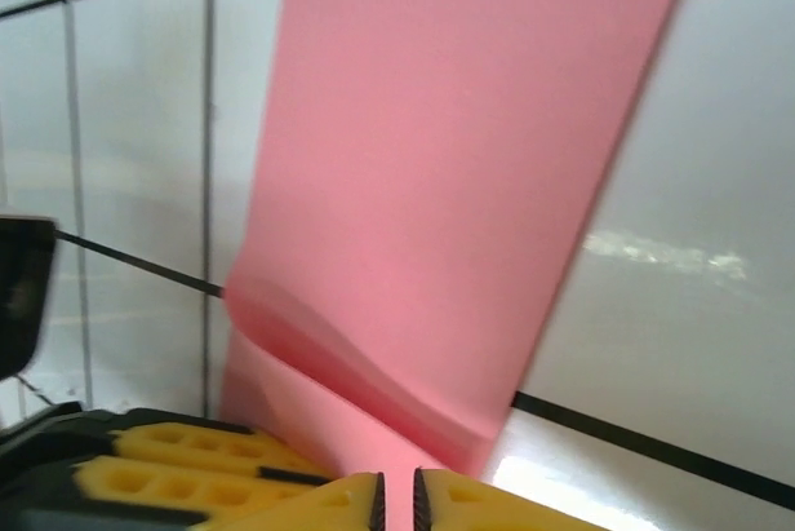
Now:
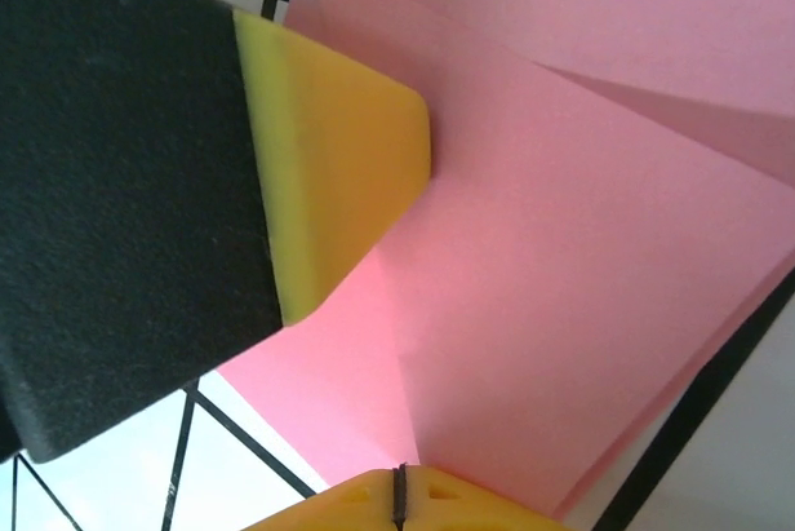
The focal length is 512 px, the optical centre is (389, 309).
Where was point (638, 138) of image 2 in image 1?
[377, 368]
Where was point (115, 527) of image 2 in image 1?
out of view
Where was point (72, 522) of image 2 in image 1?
out of view
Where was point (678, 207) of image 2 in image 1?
[403, 402]
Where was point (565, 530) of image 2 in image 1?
on the gripper
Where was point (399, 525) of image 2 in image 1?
on the gripper
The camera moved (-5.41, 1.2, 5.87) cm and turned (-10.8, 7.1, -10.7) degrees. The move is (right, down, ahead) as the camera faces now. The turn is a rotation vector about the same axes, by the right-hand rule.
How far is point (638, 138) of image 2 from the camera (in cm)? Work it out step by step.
Match in image 1: (377, 368)
Lens distortion: small
With the camera's turn undone = (377, 368) rotated by (10.8, -7.1, 10.7) degrees = (312, 262)
Shift in x = 312 - 638 = -326 px
Pixels from centre = 312 - 389 = -77 px
Depth = (focal length * move right - pixels from centre * move ahead) / shift = (512 * (-5.41) - (-77) * 5.87) / (-326) = (-2769.92 - (-451.99)) / (-326) = -2317.93 / (-326) = 7.1 cm
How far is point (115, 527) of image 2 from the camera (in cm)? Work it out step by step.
Match in image 1: out of view, so can't triangulate
Estimated depth: about 18.0 cm
